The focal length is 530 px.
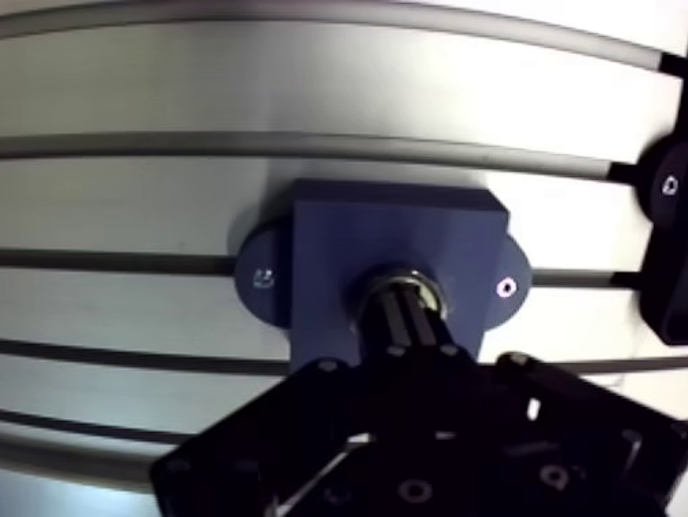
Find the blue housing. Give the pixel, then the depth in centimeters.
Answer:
[398, 227], 17.7 centimeters

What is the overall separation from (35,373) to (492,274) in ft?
0.713

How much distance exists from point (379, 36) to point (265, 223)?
0.081 meters

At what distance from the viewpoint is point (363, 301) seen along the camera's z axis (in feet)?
0.581

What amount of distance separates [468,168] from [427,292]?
0.052 m

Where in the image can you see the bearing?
[433, 286]

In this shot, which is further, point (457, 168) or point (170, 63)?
point (457, 168)

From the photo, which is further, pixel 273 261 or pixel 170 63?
pixel 273 261

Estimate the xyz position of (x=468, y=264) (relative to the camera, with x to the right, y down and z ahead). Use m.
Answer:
(0.044, 0.002, 0.184)

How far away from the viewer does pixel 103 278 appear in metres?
0.206

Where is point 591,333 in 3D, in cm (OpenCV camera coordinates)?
(12.0, 3.5, 23.3)

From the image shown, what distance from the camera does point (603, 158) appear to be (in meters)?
0.195

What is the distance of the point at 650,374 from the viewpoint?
0.249m

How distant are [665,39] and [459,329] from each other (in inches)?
5.80

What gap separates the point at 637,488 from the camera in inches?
3.78

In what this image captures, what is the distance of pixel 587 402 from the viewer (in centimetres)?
11.5

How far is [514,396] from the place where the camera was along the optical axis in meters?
0.114

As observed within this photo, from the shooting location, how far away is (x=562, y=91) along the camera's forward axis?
0.182m

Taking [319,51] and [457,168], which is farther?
[457,168]
